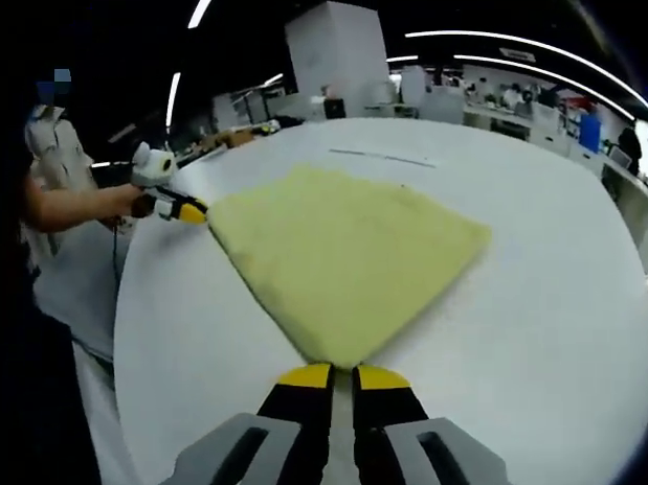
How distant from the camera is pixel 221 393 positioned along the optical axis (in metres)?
0.117

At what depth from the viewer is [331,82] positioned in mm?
2451

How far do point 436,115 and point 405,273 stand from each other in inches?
74.48

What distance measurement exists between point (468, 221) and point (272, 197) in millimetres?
278

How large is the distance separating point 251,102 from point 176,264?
6.316 m

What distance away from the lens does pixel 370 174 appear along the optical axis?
0.362m

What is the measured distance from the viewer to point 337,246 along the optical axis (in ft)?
0.672

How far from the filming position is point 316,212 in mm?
273

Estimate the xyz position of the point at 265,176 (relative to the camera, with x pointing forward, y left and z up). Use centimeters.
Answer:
(48.2, 13.5, 15.3)

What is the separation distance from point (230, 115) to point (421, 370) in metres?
6.492

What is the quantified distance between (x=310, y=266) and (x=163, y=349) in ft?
0.552

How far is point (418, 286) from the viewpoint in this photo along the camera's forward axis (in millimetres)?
146

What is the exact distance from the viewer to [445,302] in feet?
0.461

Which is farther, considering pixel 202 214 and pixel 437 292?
pixel 202 214

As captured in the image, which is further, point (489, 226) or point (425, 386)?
point (489, 226)

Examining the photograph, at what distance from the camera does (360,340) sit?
12.1 cm

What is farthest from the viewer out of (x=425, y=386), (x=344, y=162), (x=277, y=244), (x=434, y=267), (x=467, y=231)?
(x=344, y=162)

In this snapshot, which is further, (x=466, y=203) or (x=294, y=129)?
(x=294, y=129)

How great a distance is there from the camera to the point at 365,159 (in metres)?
0.433

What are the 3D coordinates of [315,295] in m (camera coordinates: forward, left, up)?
(0.160, 0.006, -0.039)

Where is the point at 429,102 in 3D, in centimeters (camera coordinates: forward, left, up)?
(147.2, -86.8, 122.5)

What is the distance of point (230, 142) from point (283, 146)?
67.3 centimetres

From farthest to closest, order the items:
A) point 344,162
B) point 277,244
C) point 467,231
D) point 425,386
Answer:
point 344,162
point 277,244
point 467,231
point 425,386
